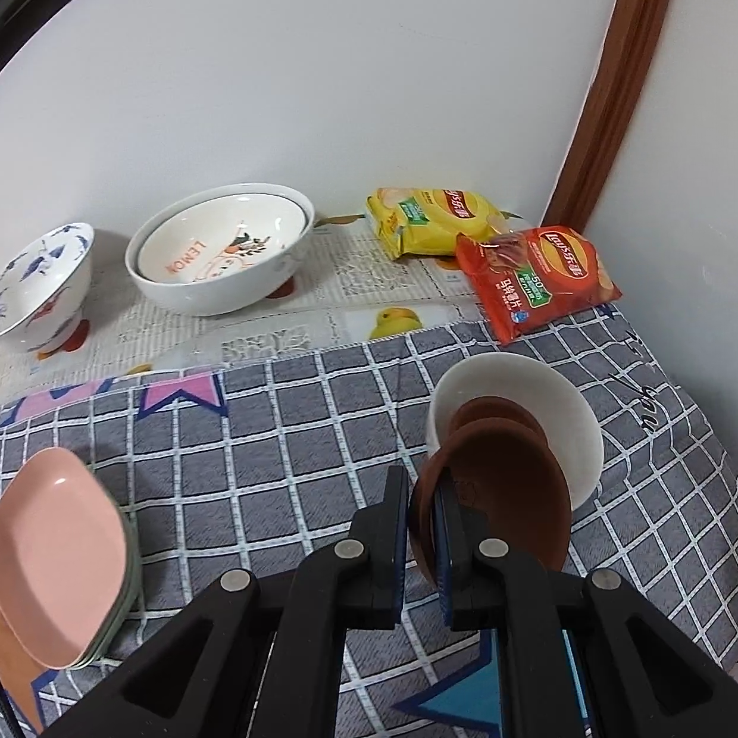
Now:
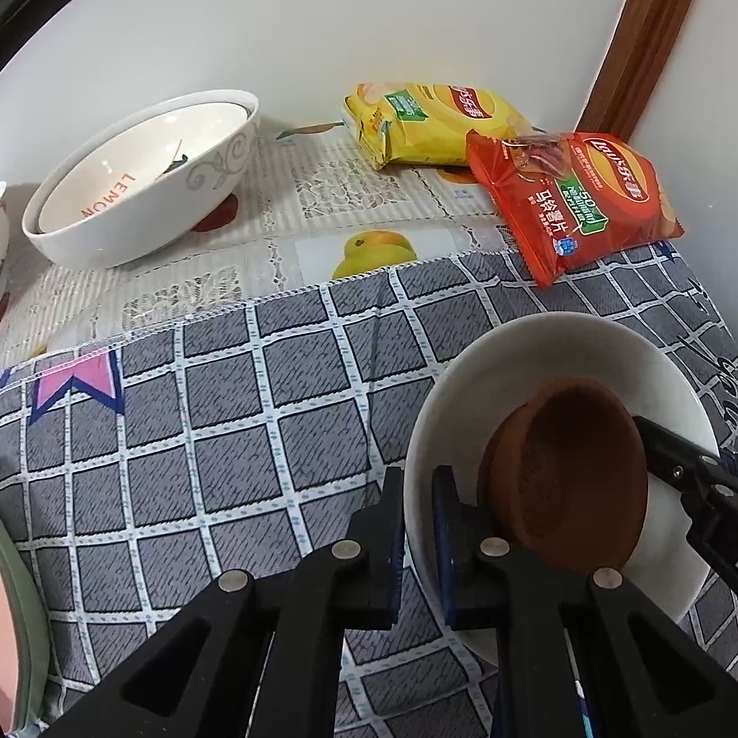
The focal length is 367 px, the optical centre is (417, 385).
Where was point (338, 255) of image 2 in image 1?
[372, 323]
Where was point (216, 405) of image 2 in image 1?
[299, 412]
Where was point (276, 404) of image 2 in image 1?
[339, 413]
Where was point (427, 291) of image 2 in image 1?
[429, 349]
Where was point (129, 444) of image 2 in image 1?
[232, 436]
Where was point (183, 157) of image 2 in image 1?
[245, 235]
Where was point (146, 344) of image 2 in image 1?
[244, 372]
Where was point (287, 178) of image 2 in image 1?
[328, 262]
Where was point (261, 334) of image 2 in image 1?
[326, 371]
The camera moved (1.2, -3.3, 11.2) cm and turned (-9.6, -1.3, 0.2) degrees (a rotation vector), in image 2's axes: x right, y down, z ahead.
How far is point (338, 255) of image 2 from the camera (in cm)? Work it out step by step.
Same point in image 1: (372, 323)
Lens distortion: too large to triangulate
Estimated depth ≈ 20.1 cm
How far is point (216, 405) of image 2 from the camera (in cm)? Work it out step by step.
Same point in image 1: (299, 412)
Lens distortion: too large to triangulate
Estimated depth ≈ 15.4 cm
